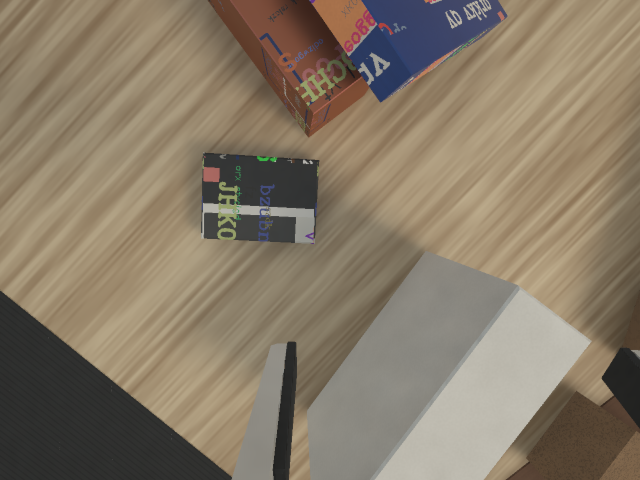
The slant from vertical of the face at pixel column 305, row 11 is 90 degrees.
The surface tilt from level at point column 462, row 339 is 90 degrees.
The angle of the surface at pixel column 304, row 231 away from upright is 90 degrees.
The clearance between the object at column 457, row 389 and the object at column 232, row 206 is 2.0 in.
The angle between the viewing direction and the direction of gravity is 7 degrees.
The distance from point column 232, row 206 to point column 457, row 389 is 4.7 in.
